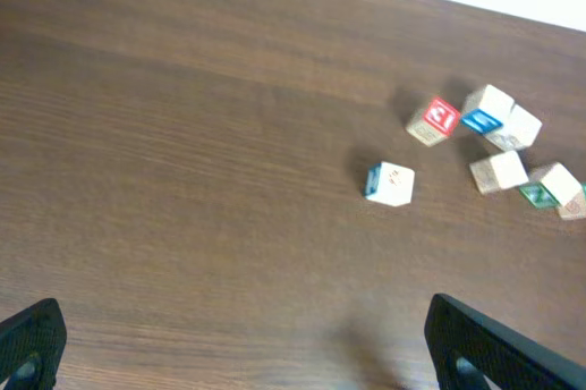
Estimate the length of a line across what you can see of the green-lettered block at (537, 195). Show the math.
Actual size ≈ 2.9 cm
Opposite edges: (528, 185), (549, 207)
Size in pixels = √((549 - 528)² + (207 - 185)²) = 30 px
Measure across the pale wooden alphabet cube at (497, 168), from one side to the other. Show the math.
Actual size ≈ 3.2 cm
Opposite edges: (493, 155), (504, 188)
Size in pixels = √((504 - 493)² + (188 - 155)²) = 35 px
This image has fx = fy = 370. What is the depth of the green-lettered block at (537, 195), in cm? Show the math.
Depth = focal length × actual size / size in pixels = 370 × 2.9 / 30 = 35.8 cm
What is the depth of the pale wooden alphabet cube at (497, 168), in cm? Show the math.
Depth = focal length × actual size / size in pixels = 370 × 3.2 / 35 = 33.8 cm
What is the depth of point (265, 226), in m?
0.341
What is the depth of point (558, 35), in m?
0.427
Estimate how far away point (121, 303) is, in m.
0.313
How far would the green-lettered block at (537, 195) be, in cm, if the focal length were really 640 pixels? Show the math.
Depth = focal length × actual size / size in pixels = 640 × 2.9 / 30 = 61.9 cm
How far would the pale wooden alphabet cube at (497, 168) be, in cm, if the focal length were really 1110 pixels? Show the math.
Depth = focal length × actual size / size in pixels = 1110 × 3.2 / 35 = 101.5 cm
